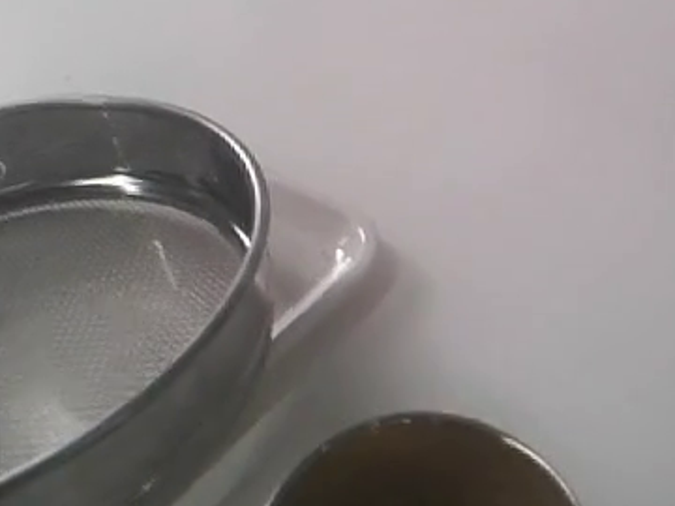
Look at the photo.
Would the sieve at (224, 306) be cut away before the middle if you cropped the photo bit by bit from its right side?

No

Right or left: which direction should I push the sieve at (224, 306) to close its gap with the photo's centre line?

Right

